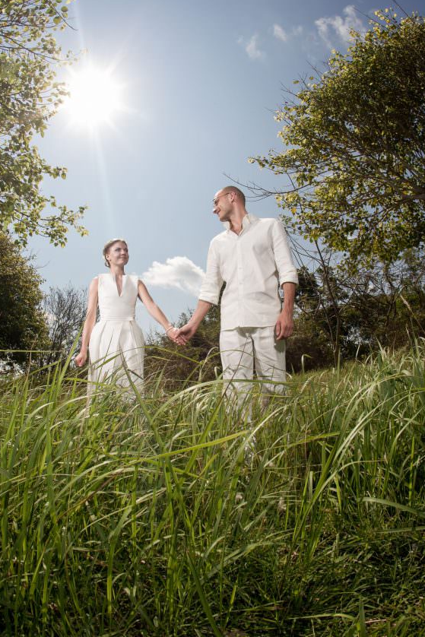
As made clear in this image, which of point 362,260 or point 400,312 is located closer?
point 400,312

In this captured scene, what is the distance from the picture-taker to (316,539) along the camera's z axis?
6.11ft

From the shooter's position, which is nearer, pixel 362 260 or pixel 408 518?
pixel 408 518

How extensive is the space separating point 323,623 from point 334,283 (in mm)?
10125

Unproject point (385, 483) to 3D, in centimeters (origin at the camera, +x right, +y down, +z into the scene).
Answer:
(71, 68, 224)

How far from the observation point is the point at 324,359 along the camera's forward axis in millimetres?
19029

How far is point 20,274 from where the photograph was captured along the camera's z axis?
23670mm

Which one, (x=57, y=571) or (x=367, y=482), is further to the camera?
(x=367, y=482)

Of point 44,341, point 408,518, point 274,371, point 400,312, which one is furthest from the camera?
point 44,341

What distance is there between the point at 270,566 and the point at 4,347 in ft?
81.9

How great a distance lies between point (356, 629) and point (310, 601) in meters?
0.19

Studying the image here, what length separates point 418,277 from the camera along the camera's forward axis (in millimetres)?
10755

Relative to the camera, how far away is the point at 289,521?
7.59ft

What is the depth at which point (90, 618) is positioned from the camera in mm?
1481

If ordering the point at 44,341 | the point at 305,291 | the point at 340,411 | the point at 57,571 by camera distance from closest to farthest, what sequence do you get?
the point at 57,571 → the point at 340,411 → the point at 305,291 → the point at 44,341

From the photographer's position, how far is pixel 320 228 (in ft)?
56.1

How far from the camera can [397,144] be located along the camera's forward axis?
16506mm

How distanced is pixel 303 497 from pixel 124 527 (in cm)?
65

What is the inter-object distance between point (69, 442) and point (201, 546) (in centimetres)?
60

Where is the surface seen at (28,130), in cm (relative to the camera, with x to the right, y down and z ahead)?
(-448, -458, 1257)

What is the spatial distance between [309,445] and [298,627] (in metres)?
1.53

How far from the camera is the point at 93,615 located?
1.64 meters

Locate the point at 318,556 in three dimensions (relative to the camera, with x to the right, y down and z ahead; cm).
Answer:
(38, 85, 195)
